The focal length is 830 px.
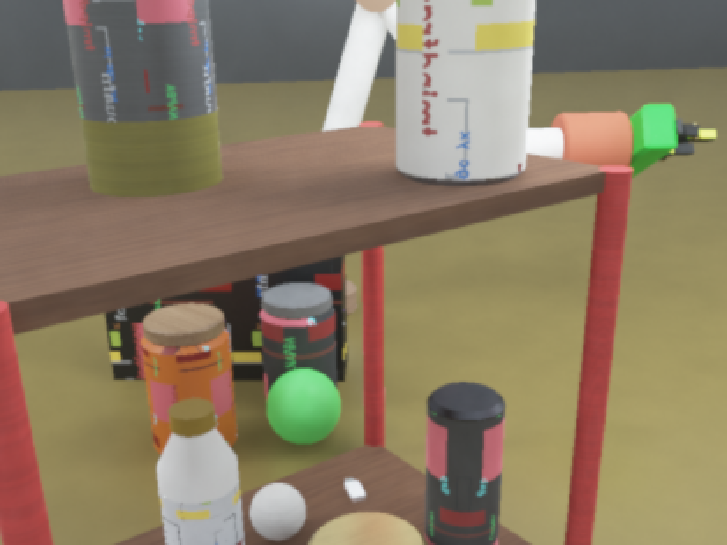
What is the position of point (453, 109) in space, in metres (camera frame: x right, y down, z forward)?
(0.047, -0.085, 0.443)

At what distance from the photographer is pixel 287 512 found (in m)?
0.607

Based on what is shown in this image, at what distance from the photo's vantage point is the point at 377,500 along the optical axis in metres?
0.676

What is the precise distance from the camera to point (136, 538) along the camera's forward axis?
629mm

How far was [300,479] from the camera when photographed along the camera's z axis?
0.707 metres

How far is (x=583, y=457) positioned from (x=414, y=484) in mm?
190

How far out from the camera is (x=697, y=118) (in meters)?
2.600

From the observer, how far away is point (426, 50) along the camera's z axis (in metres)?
0.440

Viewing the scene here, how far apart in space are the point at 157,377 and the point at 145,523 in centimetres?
12.9

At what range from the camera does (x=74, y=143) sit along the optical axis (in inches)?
95.37

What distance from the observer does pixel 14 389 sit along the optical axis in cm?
29.9

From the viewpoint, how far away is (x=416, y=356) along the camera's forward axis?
3.205 ft

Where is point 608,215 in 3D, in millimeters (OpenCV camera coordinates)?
(144, -33, 494)

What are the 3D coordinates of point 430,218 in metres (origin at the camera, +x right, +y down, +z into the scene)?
(0.033, -0.026, 0.414)

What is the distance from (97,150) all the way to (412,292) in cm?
76.9
